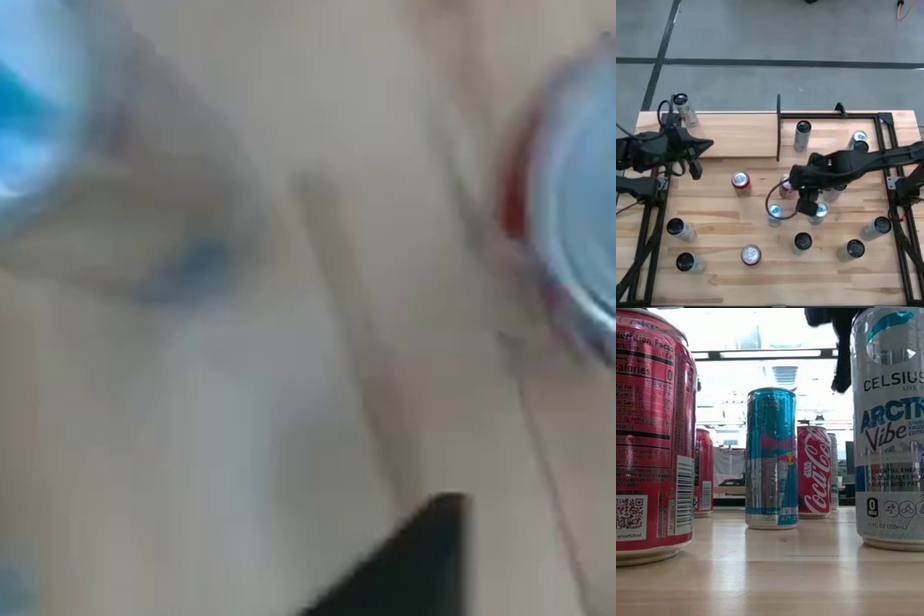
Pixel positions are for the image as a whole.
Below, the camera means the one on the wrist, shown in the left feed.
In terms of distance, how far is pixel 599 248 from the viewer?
15.1cm

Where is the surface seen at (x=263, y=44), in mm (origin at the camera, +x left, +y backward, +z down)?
(11, -288, -76)

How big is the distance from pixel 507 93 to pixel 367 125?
4.3 cm

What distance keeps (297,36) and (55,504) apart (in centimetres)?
15.3

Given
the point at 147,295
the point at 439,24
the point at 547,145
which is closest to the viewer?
the point at 547,145

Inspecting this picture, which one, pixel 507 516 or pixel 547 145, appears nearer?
pixel 547 145

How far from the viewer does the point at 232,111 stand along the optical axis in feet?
0.944

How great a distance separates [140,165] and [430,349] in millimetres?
120

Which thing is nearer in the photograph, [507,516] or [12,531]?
[507,516]

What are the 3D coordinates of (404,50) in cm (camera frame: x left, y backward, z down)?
(-2.9, -28.2, -7.5)

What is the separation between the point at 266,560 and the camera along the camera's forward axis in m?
0.276

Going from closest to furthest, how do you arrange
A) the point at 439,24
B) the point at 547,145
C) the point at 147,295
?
1. the point at 547,145
2. the point at 147,295
3. the point at 439,24

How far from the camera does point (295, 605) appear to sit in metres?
0.273

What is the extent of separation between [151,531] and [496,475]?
3.99 inches

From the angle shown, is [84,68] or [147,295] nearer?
[84,68]

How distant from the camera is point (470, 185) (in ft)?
0.905

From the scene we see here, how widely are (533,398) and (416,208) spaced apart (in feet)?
0.215

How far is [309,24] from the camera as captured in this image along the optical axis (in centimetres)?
28.7

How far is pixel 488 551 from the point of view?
266 millimetres

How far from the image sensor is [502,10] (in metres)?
0.279

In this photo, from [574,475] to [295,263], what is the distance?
0.337 ft

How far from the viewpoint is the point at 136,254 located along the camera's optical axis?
0.674 feet

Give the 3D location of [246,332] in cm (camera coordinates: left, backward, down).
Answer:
(1.6, -28.2, 0.7)
